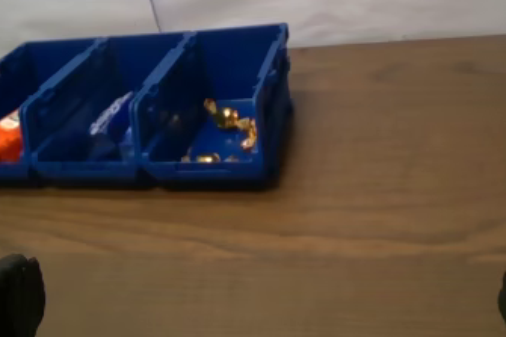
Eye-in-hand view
Sideways adjustment for the blue three-compartment tray @ (56, 80)? Use cm.
Answer: left by 19.8
If we only count the gripper's forward direction, how far is the blue three-compartment tray @ (56, 80) from the fingertips? Use cm. Leave out the unit.
Answer: 31.3
